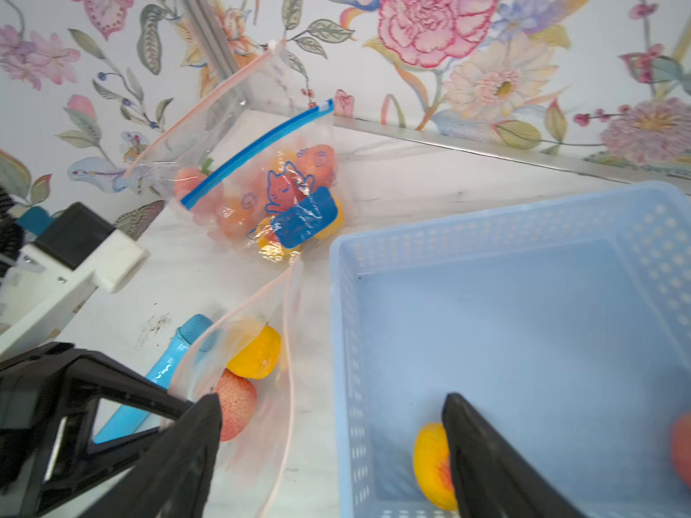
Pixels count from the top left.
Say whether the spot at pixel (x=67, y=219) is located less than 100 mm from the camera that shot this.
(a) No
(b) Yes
(a)
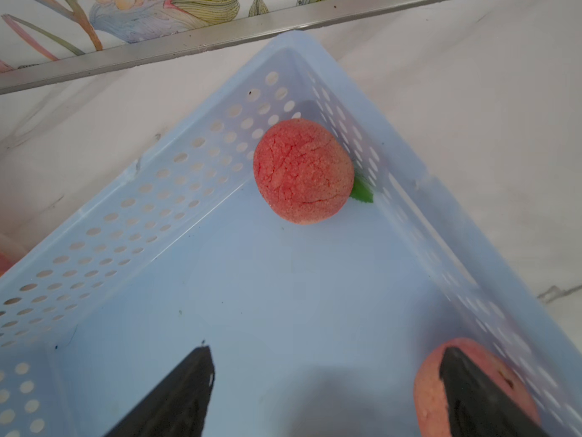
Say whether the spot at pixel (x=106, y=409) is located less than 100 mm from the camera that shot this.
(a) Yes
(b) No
(b)
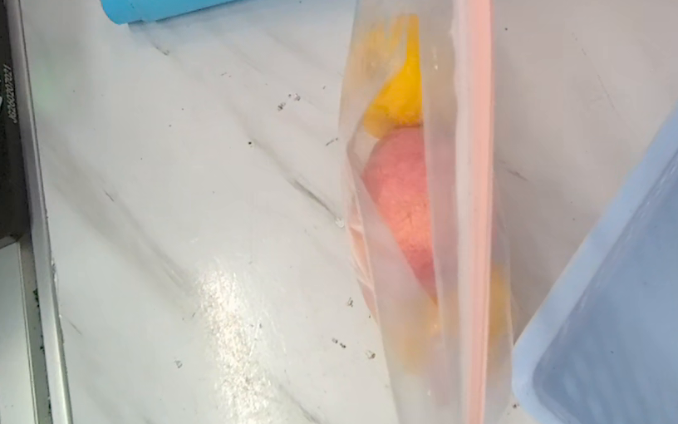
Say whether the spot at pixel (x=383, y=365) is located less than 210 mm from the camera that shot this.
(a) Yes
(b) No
(b)
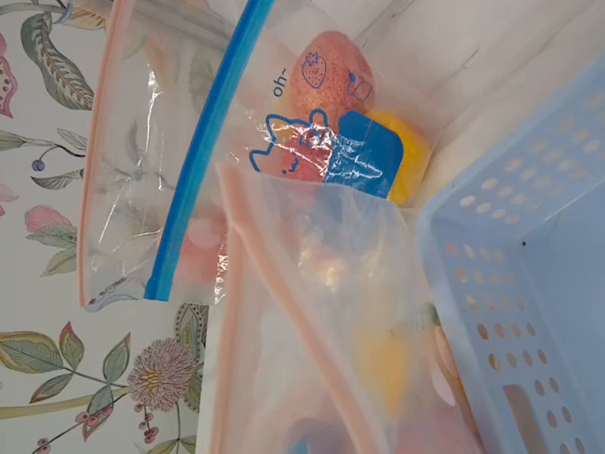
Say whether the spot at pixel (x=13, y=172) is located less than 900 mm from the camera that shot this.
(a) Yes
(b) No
(a)
